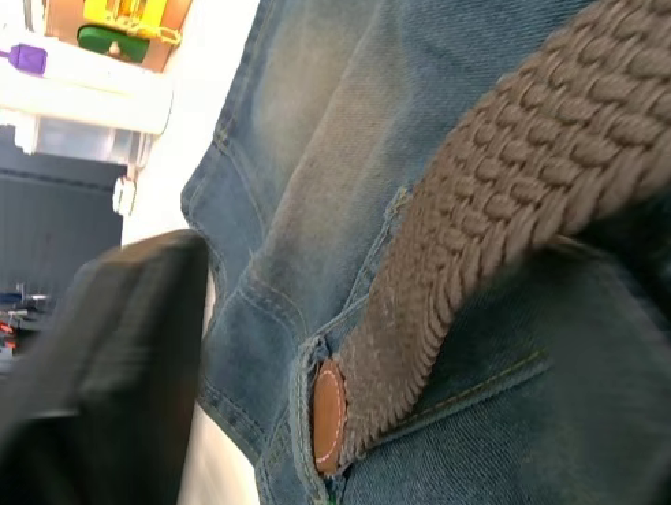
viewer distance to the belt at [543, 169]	0.07 m
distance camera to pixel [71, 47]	0.51 m
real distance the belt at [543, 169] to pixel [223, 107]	0.34 m
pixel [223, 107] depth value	0.38 m
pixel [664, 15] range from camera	0.06 m
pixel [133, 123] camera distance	0.56 m
